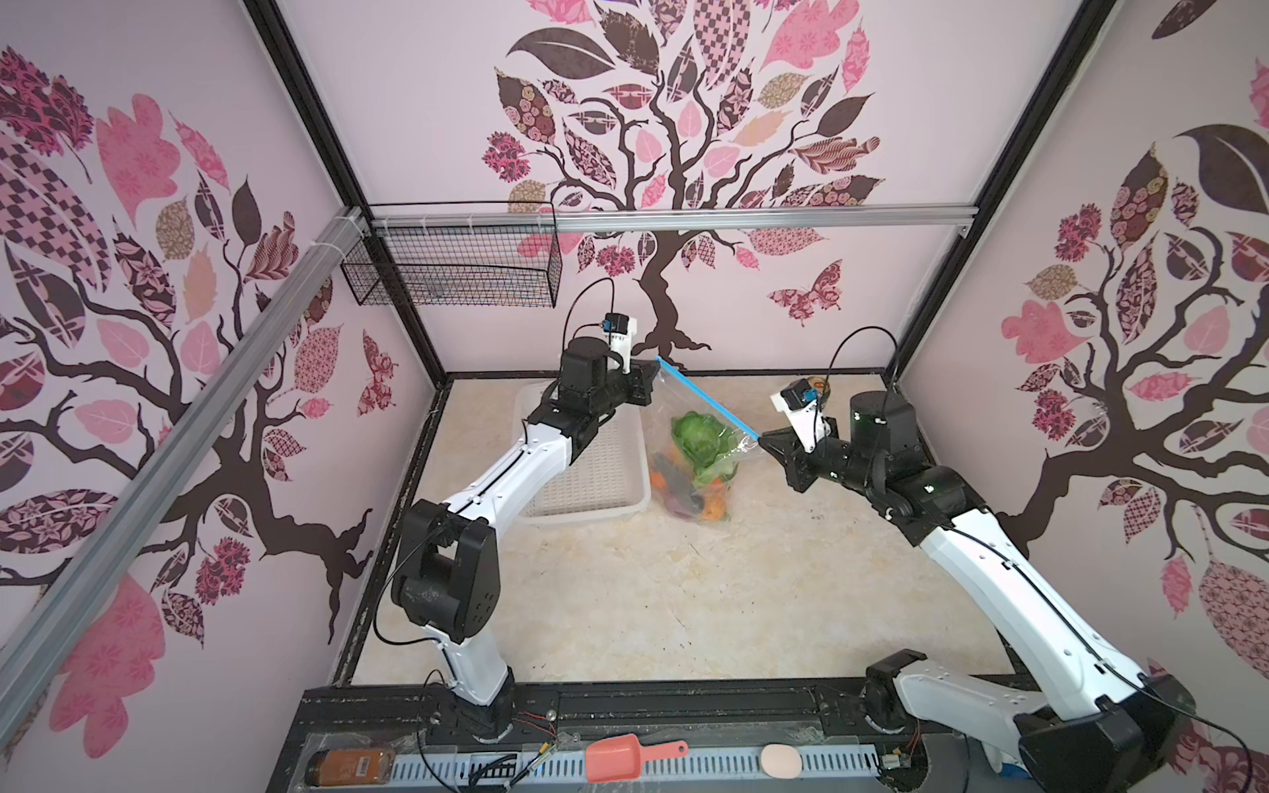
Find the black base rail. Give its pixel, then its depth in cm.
(842, 715), 74.8 cm
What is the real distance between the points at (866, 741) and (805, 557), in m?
0.297
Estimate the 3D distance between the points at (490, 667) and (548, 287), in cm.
60.8
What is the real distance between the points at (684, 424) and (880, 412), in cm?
35.5
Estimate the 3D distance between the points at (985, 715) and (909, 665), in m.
0.146
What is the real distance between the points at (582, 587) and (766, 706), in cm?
36.9
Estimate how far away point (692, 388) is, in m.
0.802
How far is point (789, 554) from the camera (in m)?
0.934
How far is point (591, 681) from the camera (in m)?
0.798
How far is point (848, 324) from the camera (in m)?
1.188
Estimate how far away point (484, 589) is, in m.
0.495
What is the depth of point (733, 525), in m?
0.968
